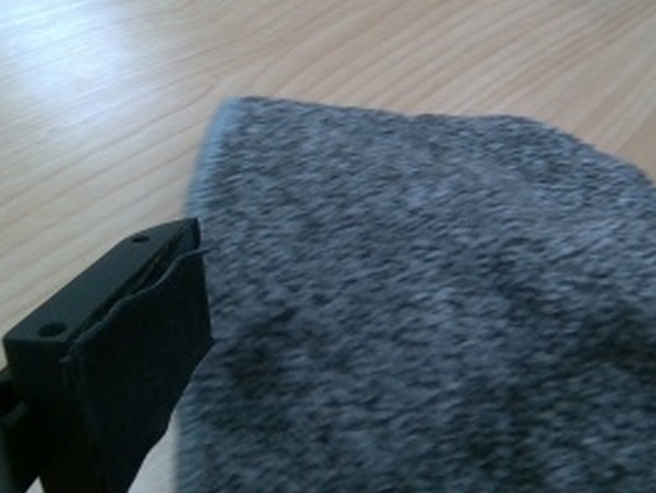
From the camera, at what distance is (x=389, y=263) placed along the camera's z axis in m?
0.151

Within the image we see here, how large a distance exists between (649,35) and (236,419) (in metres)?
0.237

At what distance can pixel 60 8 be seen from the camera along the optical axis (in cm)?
22.5

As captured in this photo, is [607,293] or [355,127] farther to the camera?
[355,127]

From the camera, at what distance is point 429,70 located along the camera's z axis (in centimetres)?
21.0

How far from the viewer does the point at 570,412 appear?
0.120 meters

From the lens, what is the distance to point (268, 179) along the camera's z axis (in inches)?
6.72

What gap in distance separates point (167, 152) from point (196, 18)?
0.241ft

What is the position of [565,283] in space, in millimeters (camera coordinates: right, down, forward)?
(63, 10, 137)

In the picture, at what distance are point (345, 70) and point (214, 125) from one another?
57 mm

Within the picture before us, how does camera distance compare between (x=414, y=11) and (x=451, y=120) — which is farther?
(x=414, y=11)

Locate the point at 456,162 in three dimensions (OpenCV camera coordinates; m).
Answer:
(0.043, -0.028, 0.175)

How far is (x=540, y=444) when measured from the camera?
115mm

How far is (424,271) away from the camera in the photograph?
149mm

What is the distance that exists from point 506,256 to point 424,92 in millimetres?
83

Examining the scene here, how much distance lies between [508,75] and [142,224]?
14.8 cm

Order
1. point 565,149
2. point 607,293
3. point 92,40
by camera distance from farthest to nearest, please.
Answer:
point 92,40
point 565,149
point 607,293

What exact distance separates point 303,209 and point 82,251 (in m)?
0.064

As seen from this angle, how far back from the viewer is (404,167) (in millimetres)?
172

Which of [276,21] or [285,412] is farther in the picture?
[276,21]

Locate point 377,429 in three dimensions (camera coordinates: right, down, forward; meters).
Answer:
(0.011, 0.040, 0.118)

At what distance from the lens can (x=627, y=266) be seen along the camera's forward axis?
139 mm

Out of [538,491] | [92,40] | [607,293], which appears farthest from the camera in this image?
[92,40]
